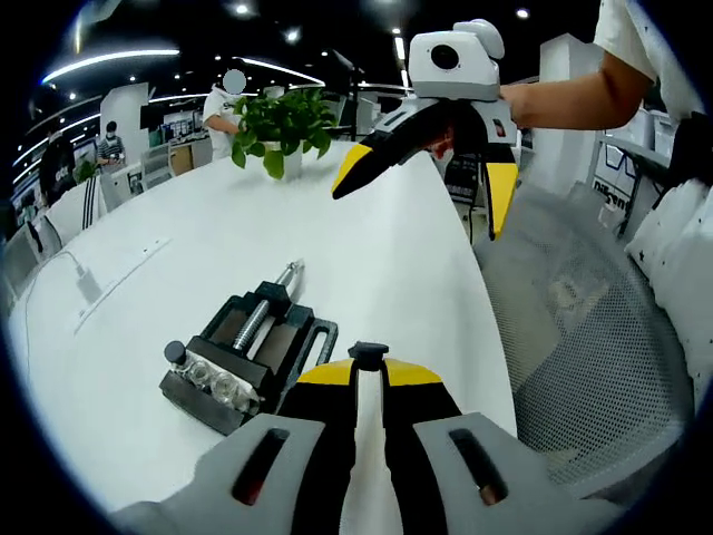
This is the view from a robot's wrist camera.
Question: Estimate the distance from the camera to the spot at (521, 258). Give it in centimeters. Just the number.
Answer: 29.0

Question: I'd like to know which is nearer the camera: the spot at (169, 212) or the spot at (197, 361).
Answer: spot at (197, 361)

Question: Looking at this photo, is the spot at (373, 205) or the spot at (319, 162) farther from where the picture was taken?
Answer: spot at (319, 162)

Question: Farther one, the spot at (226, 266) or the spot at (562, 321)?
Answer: spot at (226, 266)

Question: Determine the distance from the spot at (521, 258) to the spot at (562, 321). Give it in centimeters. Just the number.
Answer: 12.3

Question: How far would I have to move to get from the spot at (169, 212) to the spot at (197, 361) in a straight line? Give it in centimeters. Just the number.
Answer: 57.6

